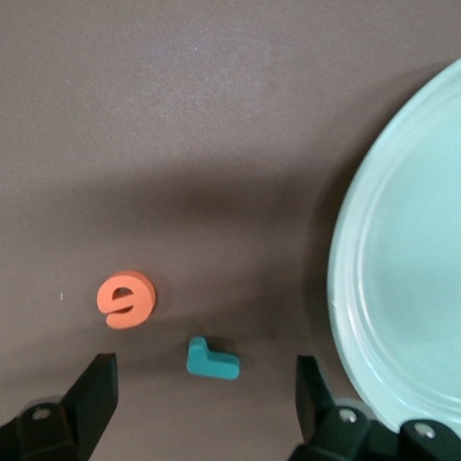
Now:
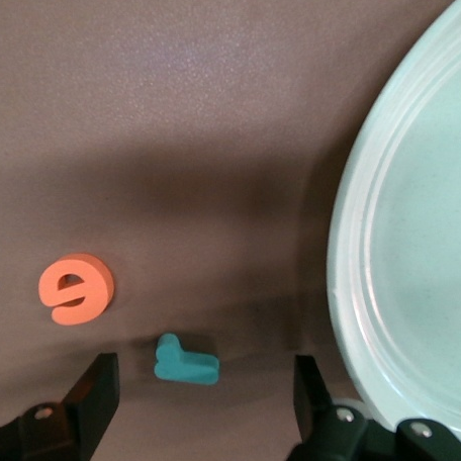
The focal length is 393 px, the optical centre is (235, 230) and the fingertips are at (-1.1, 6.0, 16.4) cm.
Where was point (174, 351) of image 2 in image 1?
[202, 351]
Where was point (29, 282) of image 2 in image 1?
[87, 293]
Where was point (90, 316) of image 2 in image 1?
[136, 322]
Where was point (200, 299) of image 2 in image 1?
[225, 307]
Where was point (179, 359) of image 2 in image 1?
[207, 357]
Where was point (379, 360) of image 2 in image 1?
[371, 361]
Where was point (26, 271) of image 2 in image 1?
[84, 284]
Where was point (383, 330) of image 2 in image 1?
[373, 334]
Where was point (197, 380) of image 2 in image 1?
[221, 375]
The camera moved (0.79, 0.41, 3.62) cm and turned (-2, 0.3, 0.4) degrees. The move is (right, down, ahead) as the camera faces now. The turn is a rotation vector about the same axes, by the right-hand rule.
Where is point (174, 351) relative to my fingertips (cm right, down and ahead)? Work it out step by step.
Same point in image 1: (202, 351)
Lens distortion: small
With the camera's turn undone = (202, 351) rotated by (2, -0.3, -0.4) degrees = (201, 336)
Parallax in x = 201 - 174 = 27 px
Pixels from centre = 201 - 235 = -34 px
Depth = (focal length · move right - pixels from centre · move ahead) / parallax = (393 · 0.79 - (-34) · 3.62) / 27 = (310.47 - (-123.08)) / 27 = 433.55 / 27 = 16.1 cm
Right of the camera = (x - centre x) · depth / focal length = (174 - 235) · 16.1 / 393 = -2.5 cm
Down from the camera = (y - centre y) · depth / focal length = (351 - 230) · 16.1 / 393 = 5.0 cm
Offset = (right, down, depth) - fingertips = (-2.5, 5.0, 16.1) - (-1.1, 6.0, 16.4) = (-1.4, -1.0, -0.3) cm
Would the fingertips close on that exact spot? maybe
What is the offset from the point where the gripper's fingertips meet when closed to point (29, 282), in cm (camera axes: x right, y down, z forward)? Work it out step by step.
Same point in image 1: (87, 293)
Lens distortion: small
With the camera's turn undone = (87, 293) rotated by (2, -0.3, -0.4) degrees = (86, 280)
Parallax in x = 86 - 29 = 57 px
Pixels from centre = 86 - 235 = -149 px
Depth = (focal length · move right - pixels from centre · move ahead) / parallax = (393 · 0.79 - (-149) · 3.62) / 57 = (310.47 - (-539.38)) / 57 = 849.85 / 57 = 14.9 cm
Right of the camera = (x - centre x) · depth / focal length = (29 - 235) · 14.9 / 393 = -7.8 cm
Down from the camera = (y - centre y) · depth / focal length = (282 - 230) · 14.9 / 393 = 2.0 cm
Offset = (right, down, depth) - fingertips = (-7.8, 2.0, 14.9) - (-1.1, 6.0, 16.4) = (-6.7, -4.0, -1.5) cm
Would the fingertips close on that exact spot? no
